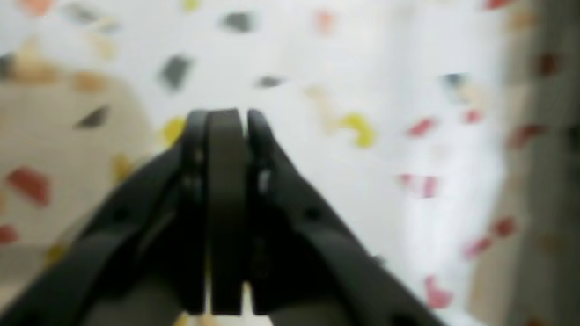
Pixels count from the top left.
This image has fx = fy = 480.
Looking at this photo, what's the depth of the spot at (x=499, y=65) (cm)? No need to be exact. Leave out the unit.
16

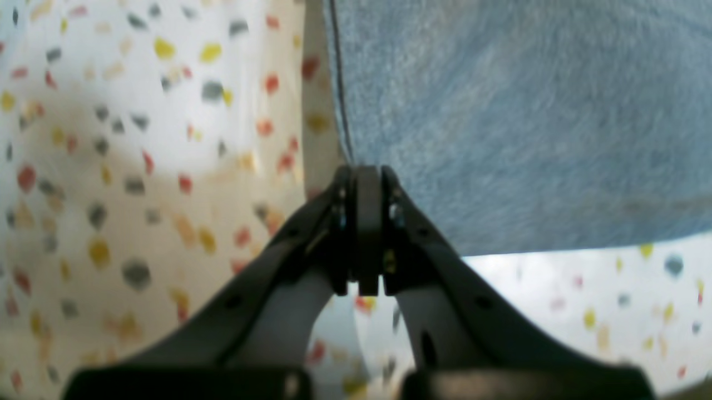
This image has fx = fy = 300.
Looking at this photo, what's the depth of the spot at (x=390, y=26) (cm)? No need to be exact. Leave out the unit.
16

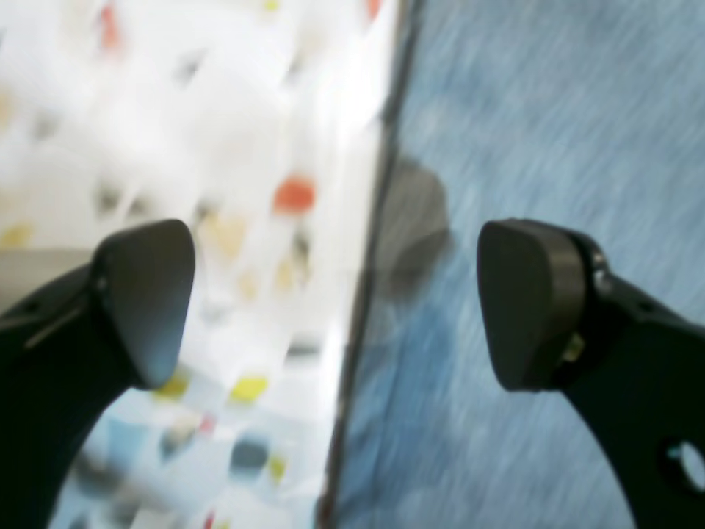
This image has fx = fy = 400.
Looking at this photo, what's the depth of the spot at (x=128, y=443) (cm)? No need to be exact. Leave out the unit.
12

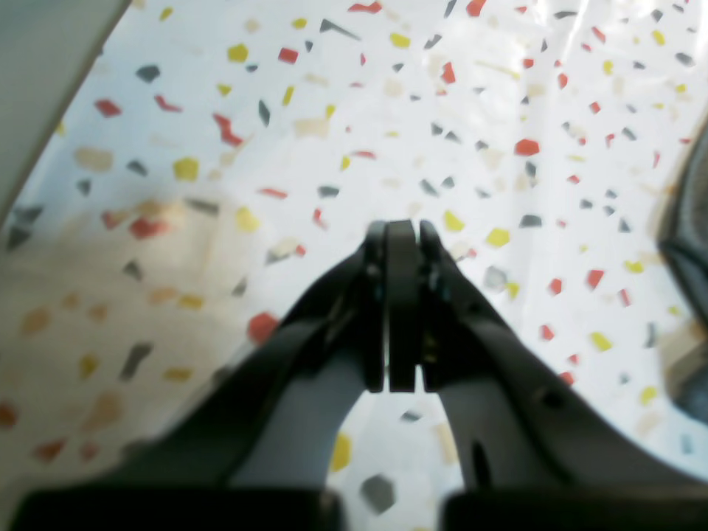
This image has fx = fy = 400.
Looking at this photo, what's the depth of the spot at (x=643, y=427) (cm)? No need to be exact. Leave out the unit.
18

